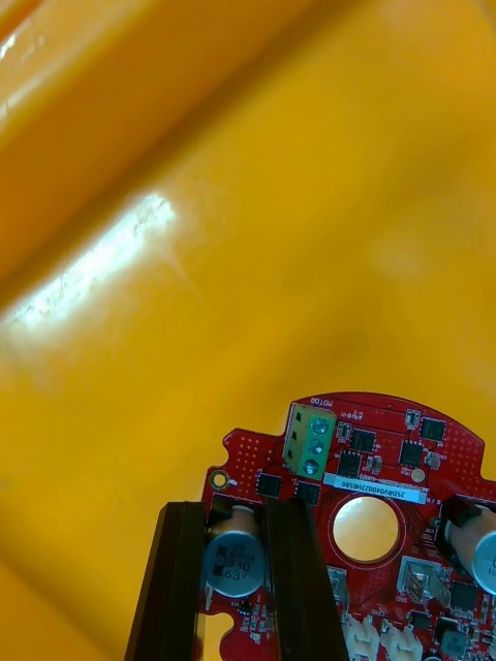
Input: farther from camera: the circuit board at (381, 464) than point (153, 253)?
A: Yes B: No
Output: B: No
Input: farther from camera: point (218, 490) than point (315, 306)?
A: Yes B: No
Output: B: No
Input: farther from camera: point (395, 381) than point (380, 621)?
A: Yes B: No
Output: A: Yes
Input: please estimate depth for point (88, 392)
A: 28.0 centimetres B: 46.5 centimetres C: 16.9 centimetres
Output: C: 16.9 centimetres
Input: What's the z-distance of point (468, 245) from the camera?
A: 8.9 centimetres B: 16.3 centimetres
Output: B: 16.3 centimetres
Input: How far apart, point to point, are point (395, 381) and point (468, 245)?
A: 6.3 centimetres B: 9.7 centimetres C: 4.1 centimetres D: 2.7 centimetres
Output: A: 6.3 centimetres
